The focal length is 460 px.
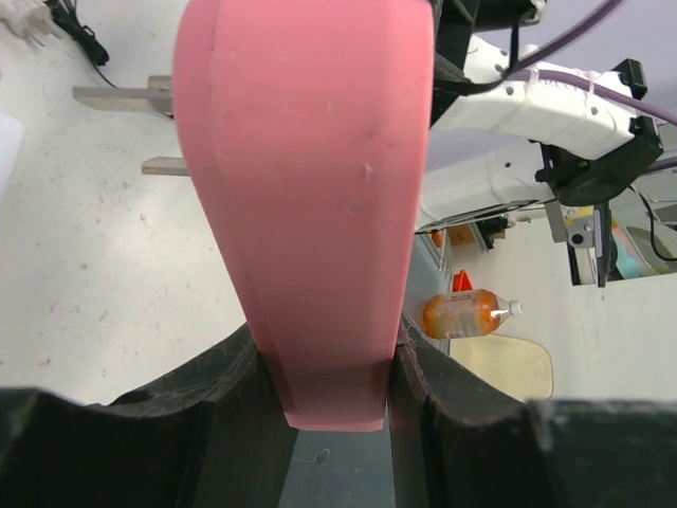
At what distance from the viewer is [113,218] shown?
425 mm

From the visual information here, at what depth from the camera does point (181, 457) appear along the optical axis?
2.21 inches

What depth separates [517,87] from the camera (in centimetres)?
35.1

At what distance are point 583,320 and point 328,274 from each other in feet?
9.31

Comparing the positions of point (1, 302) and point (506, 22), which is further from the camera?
point (1, 302)

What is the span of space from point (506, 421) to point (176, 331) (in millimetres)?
458

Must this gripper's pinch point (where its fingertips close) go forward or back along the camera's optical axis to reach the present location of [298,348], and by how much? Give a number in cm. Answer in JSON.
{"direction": "back", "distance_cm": 4.8}

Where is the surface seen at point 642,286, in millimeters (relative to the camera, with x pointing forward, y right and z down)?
(2505, 1716, 182)

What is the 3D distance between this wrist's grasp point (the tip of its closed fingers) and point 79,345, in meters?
0.32

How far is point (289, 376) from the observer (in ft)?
0.37

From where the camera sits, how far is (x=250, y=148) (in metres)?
0.06

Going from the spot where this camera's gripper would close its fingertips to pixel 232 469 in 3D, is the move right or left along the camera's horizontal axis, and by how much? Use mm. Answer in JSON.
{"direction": "left", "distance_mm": 18}

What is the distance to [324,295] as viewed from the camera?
85 mm

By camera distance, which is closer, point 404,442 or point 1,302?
point 404,442

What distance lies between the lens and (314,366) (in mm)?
109

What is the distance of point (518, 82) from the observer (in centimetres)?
35.3

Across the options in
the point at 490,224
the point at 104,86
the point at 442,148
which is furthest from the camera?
the point at 490,224

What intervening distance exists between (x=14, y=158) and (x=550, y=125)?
41.6 centimetres

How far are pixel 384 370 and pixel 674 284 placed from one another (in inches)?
116.76

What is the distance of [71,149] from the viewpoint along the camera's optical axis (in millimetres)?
403

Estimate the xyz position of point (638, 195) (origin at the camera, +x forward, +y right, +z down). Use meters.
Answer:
(0.777, 0.523, -0.102)

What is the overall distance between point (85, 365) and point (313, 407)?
1.051 feet

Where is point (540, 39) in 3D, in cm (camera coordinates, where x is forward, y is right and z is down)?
(72.2, 32.3, -34.3)

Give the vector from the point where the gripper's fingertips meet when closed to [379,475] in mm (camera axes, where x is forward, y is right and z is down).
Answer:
(570, 65, 334)

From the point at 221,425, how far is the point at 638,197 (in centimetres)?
90.7

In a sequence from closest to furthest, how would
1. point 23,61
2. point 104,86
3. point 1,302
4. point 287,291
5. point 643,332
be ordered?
point 287,291, point 1,302, point 23,61, point 104,86, point 643,332

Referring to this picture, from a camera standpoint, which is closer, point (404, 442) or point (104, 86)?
point (404, 442)
